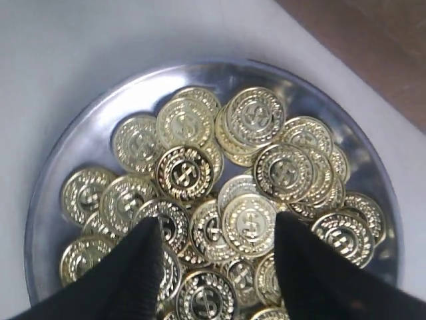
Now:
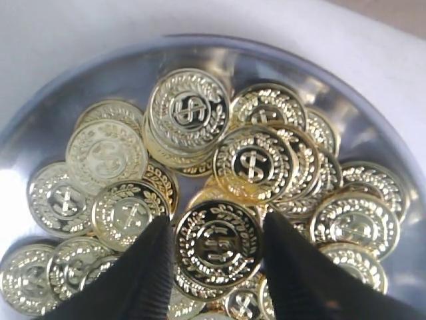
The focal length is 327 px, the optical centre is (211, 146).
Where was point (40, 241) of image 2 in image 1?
[109, 168]
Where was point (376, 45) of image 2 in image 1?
[391, 122]
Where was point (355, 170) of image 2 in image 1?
[354, 198]
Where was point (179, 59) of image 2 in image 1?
[262, 80]
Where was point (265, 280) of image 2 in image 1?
[264, 258]
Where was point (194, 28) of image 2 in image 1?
[276, 66]
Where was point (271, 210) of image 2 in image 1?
[286, 208]
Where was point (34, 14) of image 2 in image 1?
[173, 15]
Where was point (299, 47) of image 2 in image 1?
[341, 104]
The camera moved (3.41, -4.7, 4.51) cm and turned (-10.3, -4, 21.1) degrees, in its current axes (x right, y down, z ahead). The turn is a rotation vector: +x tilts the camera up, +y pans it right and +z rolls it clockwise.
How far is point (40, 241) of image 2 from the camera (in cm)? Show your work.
In image 1: (109, 168)
Lens distortion: small
Corrected for the turn = (109, 168) rotated by (10.3, 4, -21.1) degrees = (137, 141)
Shift in y = 141 - 241 = -100 px
Pixels from centre = 141 - 146 = -5 px
Depth = (focal length × move down - pixels from centre × move ahead) / shift = (327 × (-4.7) - (-5) × 4.51) / (-100) = (-1536.9 - (-22.55)) / (-100) = -1514.35 / (-100) = 15.1 cm
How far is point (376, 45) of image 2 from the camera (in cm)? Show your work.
In image 1: (391, 122)
Lens distortion: small
Corrected for the turn = (391, 122) rotated by (10.3, 4, -21.1) degrees = (397, -14)
Shift in y = -14 - 45 = -59 px
Pixels from centre = -14 - 146 = -160 px
Depth = (focal length × move down - pixels from centre × move ahead) / shift = (327 × (-4.7) - (-160) × 4.51) / (-59) = (-1536.9 - (-721.6)) / (-59) = -815.3 / (-59) = 13.8 cm
